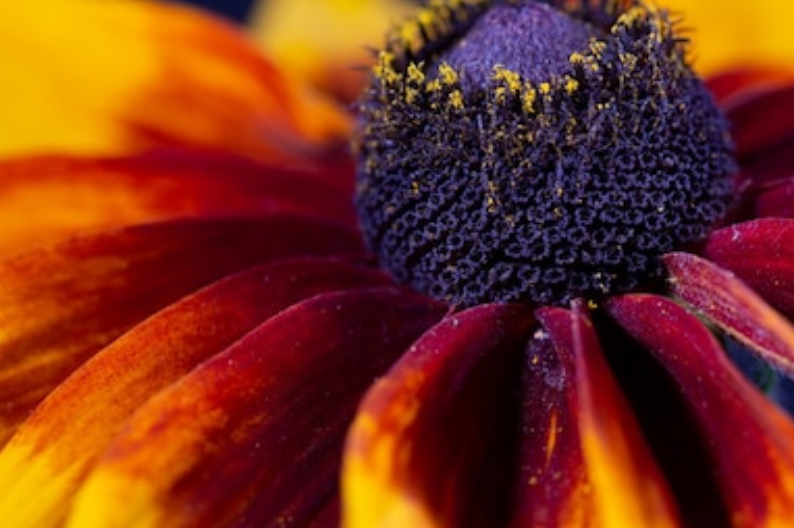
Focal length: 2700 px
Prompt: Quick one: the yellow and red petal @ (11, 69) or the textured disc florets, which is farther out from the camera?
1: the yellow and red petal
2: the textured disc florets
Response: 1

